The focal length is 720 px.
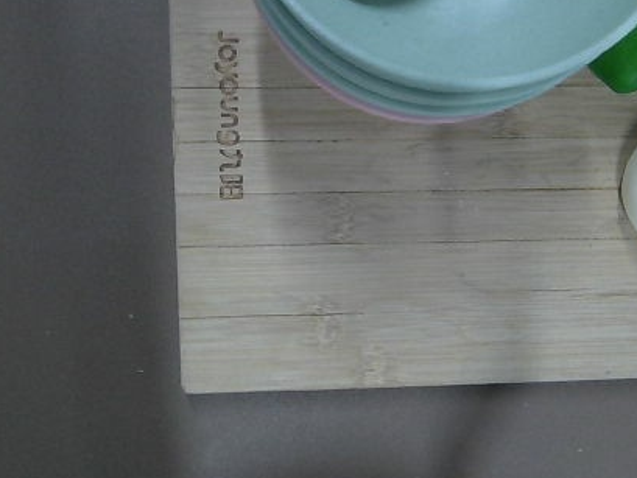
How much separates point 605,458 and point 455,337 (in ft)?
0.32

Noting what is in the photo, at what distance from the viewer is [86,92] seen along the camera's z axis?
318 mm

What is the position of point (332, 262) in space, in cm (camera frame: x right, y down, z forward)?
(0.6, 1.0, 31.2)

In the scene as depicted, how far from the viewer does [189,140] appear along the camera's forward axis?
12.05 inches

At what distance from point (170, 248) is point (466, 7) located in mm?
163

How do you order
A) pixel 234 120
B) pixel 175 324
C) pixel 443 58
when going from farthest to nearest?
1. pixel 175 324
2. pixel 234 120
3. pixel 443 58

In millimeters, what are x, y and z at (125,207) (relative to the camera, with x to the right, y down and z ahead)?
(-86, -14, 322)

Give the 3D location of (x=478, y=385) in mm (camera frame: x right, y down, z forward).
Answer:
(74, 68, 331)

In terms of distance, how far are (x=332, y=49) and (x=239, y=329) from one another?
0.490 feet

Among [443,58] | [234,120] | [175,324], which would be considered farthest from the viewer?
[175,324]

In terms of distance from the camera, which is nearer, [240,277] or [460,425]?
[240,277]

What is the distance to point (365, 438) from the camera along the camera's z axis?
332 millimetres

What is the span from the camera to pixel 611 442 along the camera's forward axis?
1.099 feet

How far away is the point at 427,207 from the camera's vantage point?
312mm

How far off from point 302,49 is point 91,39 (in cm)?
13.6

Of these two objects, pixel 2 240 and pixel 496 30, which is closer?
pixel 496 30

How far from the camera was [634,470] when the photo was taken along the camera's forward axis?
33.6 cm

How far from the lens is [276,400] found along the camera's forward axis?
330mm

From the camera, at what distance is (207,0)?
0.990 feet

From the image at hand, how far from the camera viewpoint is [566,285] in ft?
1.04

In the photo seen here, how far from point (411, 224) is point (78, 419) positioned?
174 millimetres

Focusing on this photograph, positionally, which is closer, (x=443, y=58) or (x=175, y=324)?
(x=443, y=58)

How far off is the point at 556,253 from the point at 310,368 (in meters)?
0.12
